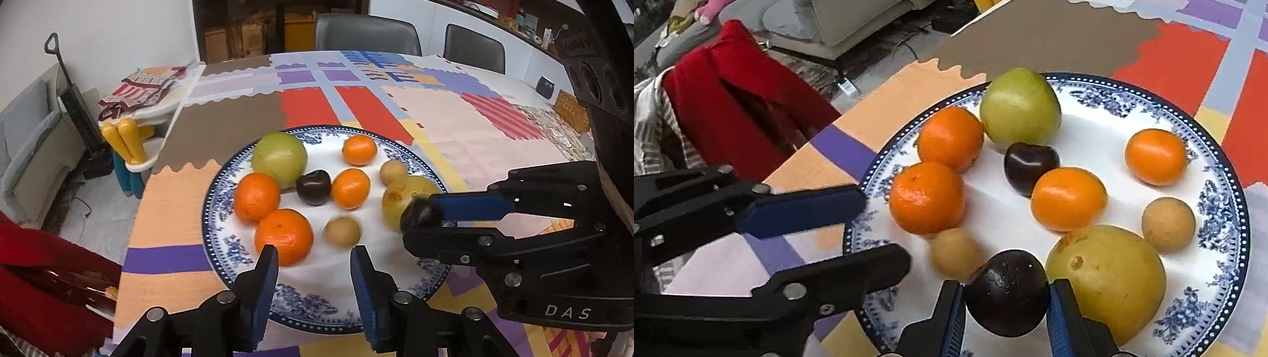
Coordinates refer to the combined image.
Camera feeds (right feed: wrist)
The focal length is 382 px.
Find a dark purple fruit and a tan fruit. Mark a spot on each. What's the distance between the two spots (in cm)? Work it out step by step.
Dark purple fruit: at (1009, 292), depth ≈ 10.7 cm
Tan fruit: at (957, 255), depth ≈ 16.6 cm
Difference in the image plane ≈ 2.3 cm
Depth difference = 16.6 - 10.7 = 5.9 cm
Straight-line distance = √(difference in the image plane² + depth difference²) = √(2.3² + 5.9²) = 6.3 cm
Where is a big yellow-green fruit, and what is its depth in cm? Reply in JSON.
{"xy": [1108, 280], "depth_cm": 12.7}
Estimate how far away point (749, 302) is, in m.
0.089
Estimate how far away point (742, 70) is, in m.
0.362
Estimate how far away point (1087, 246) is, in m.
0.135
